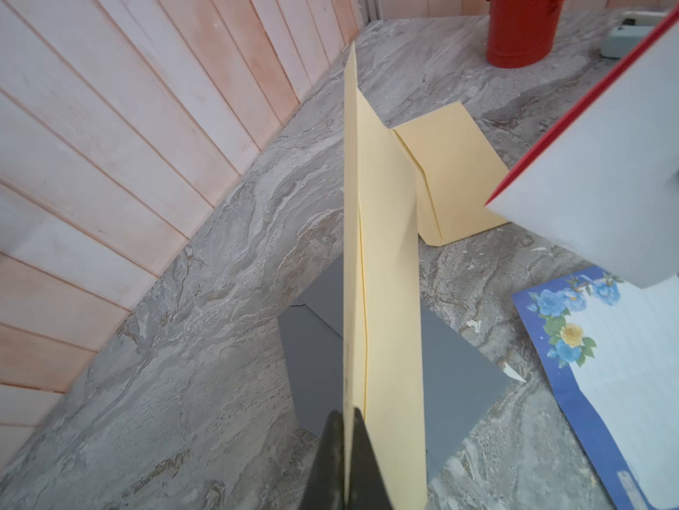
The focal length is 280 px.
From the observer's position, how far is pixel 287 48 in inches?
21.26

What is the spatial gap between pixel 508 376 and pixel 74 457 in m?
0.500

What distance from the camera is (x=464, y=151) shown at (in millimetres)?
378

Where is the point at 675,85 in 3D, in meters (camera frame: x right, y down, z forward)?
(0.095, -0.045, 0.079)

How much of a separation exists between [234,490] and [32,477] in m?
0.294

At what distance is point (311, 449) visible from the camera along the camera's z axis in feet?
0.881

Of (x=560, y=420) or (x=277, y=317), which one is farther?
(x=277, y=317)

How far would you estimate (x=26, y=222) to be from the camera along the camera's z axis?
344mm

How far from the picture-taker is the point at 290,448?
27.5 cm

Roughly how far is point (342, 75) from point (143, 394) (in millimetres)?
592

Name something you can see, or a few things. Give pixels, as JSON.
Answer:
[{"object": "cream-yellow paper envelope", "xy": [385, 264]}]

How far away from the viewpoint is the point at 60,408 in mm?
398

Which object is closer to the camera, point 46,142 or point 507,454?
point 507,454

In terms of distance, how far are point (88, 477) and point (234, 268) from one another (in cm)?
27.2

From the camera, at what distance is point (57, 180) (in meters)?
0.355

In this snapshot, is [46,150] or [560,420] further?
[46,150]

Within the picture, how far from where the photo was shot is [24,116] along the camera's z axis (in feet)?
1.058

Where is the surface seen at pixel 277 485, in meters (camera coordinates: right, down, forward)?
(-0.057, 0.200, 0.264)
